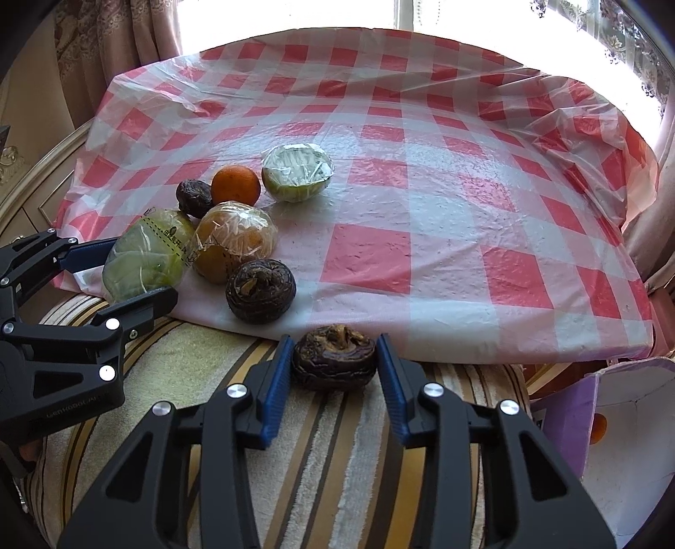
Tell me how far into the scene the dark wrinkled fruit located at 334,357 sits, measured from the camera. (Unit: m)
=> About 0.11 meters.
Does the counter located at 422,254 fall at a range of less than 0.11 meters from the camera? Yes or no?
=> No.
